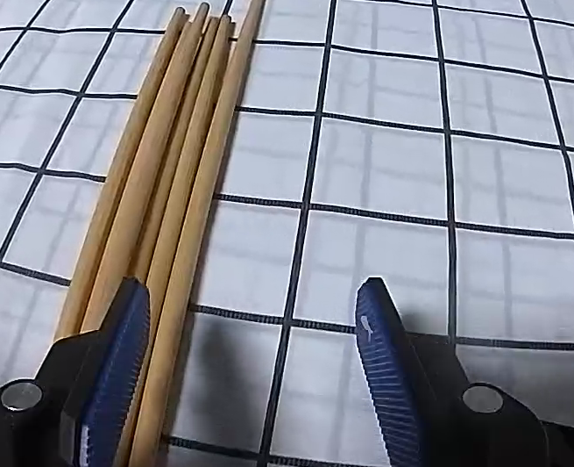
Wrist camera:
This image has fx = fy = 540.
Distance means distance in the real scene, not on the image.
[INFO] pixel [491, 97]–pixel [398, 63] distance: 4.0 cm
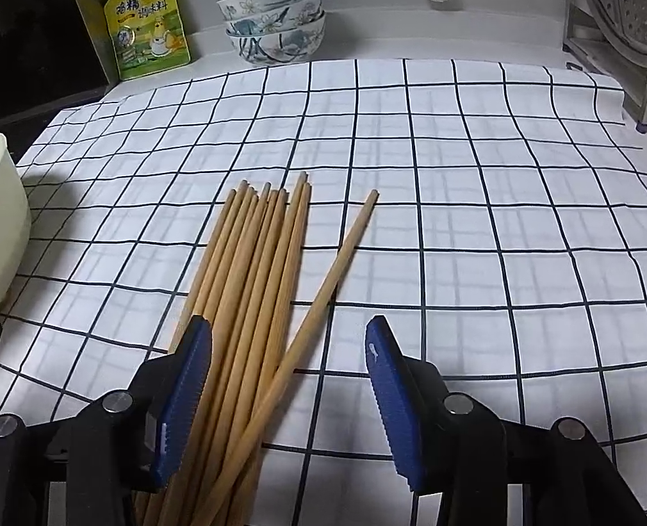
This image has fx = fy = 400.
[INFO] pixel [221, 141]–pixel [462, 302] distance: 24.0 cm
